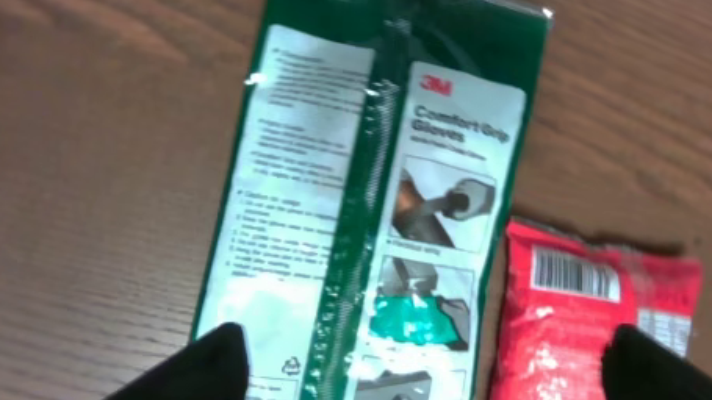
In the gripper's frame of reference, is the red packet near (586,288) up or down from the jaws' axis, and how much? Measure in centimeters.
Shift 8.3 cm down.
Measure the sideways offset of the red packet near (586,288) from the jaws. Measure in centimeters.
That's 7.8 cm to the right.
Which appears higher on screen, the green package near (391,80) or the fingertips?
The green package near (391,80) is higher in the photo.
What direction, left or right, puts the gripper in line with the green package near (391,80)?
Left for the green package near (391,80).
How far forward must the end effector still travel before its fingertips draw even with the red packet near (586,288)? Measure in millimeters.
122 mm from the fingertips.
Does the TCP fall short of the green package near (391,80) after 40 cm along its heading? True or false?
false
